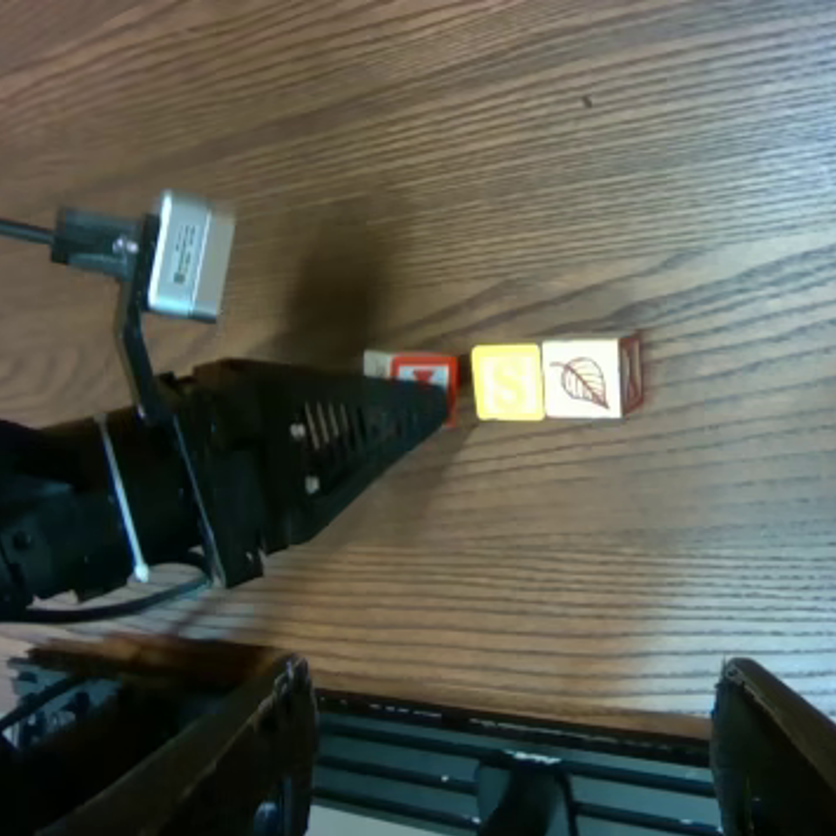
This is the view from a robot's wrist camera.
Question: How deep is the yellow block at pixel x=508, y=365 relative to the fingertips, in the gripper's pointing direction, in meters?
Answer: Around 0.208 m forward.

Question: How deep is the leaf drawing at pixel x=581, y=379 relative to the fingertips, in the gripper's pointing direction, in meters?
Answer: Around 0.194 m forward.

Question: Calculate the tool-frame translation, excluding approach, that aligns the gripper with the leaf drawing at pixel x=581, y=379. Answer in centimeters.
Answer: Move 2.5 cm right and 3.4 cm down.

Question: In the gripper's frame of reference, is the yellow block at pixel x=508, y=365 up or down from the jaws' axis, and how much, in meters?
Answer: Move the gripper 0.033 m down.

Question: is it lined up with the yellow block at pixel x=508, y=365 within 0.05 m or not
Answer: yes

